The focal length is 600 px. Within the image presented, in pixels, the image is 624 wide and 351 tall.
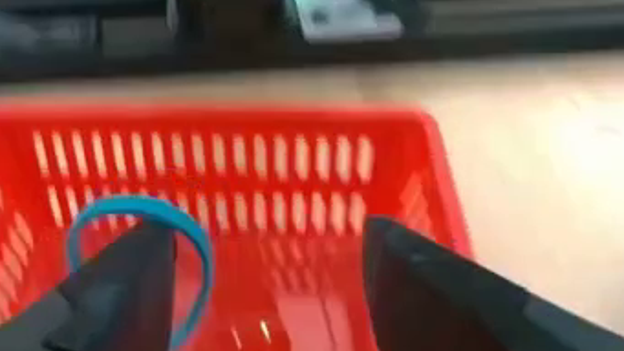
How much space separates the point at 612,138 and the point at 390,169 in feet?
0.42

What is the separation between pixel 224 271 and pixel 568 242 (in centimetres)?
12.8

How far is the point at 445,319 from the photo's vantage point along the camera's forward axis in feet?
0.26

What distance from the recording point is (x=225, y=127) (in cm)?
19.5

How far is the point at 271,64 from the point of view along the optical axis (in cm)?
29.2

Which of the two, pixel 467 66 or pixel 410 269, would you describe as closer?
pixel 410 269

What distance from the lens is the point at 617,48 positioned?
319mm

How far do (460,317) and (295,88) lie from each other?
0.22 m

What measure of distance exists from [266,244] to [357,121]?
60 millimetres

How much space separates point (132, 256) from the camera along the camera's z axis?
0.267ft

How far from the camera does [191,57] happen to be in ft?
0.92

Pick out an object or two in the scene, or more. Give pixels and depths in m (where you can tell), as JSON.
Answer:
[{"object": "blue rubber band", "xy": [138, 205]}, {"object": "red basket", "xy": [207, 152], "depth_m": 0.200}]

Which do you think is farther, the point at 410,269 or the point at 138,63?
the point at 138,63

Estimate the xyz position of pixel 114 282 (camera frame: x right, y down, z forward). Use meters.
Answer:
(-0.025, 0.014, 0.073)

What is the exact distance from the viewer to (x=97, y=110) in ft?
0.62

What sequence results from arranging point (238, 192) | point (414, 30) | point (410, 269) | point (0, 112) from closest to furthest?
point (410, 269)
point (0, 112)
point (238, 192)
point (414, 30)

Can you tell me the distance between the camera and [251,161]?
0.20m

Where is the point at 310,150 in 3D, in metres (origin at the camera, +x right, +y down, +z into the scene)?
(-0.001, -0.008, 0.201)
